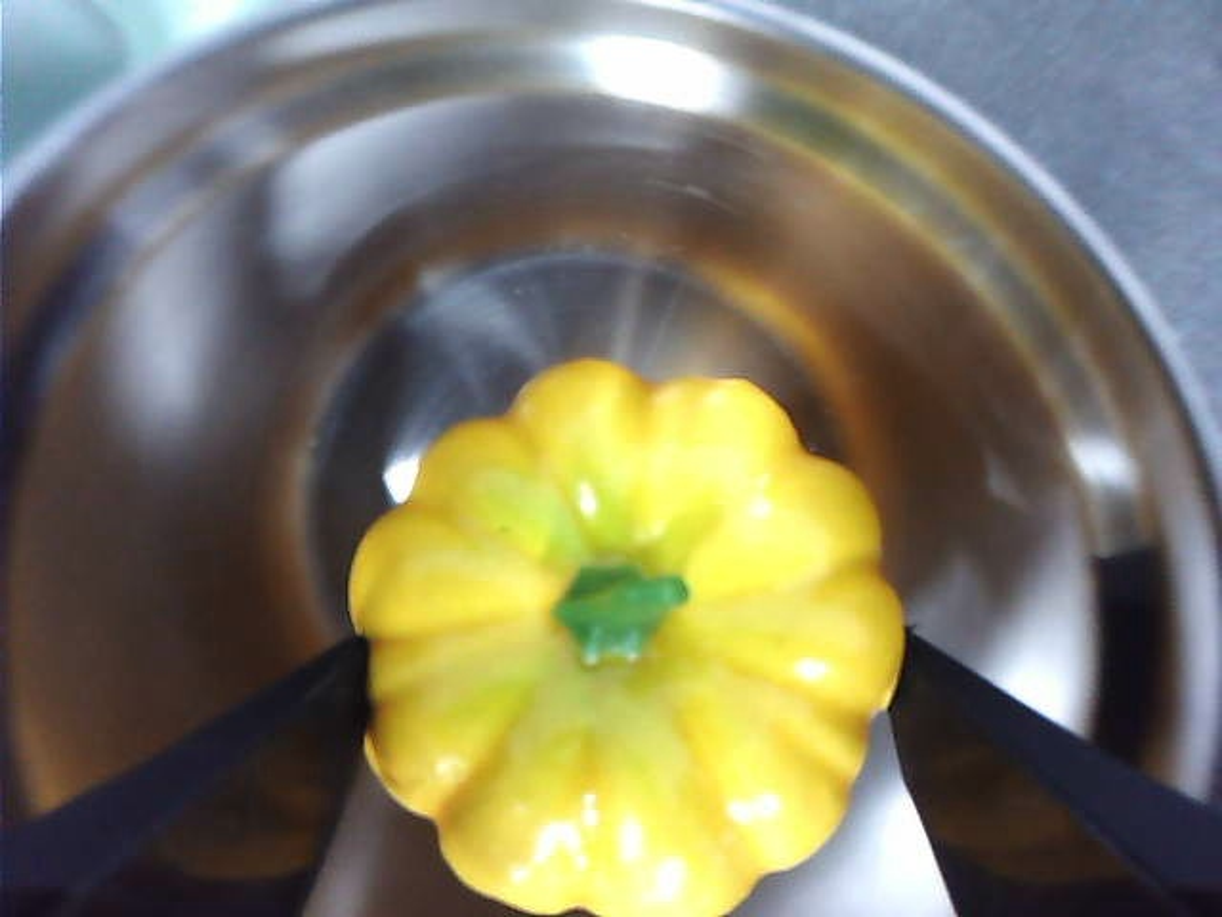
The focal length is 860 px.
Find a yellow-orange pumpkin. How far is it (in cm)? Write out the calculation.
Position in the image: (621, 631)
Edges: (369, 639), (902, 639)
Apparent size = 902 - 369 = 533 px
Actual size ≈ 6.4 cm
Distance from the camera = focal length · actual size / apparent size = 860 · 6.4 / 533 = 10.3 cm
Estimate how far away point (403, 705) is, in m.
0.100
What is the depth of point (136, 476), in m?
0.133
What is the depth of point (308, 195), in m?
0.129
